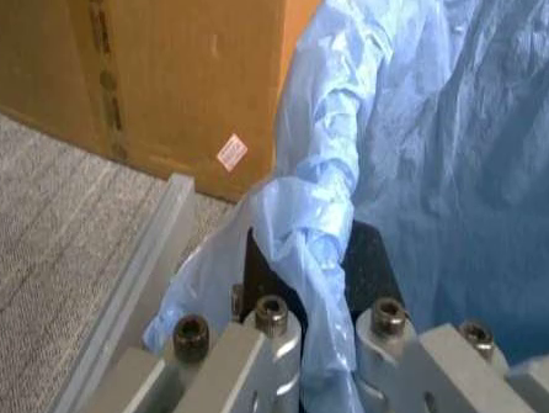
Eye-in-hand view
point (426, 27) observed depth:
15 cm
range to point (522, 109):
17 cm
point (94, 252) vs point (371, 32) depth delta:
43 cm
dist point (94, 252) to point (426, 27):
52 cm
